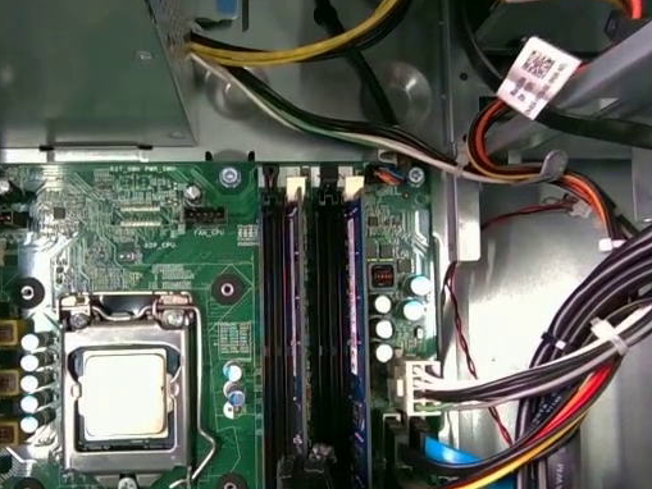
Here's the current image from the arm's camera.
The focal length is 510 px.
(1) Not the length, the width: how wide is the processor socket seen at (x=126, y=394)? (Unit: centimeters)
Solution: 3.2 centimeters.
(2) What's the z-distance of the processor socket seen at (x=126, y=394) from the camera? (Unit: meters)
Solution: 0.185 meters.
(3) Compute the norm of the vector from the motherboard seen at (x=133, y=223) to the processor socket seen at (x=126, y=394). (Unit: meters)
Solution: 0.064 meters.
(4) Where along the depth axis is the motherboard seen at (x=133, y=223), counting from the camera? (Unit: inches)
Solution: 7.6 inches.
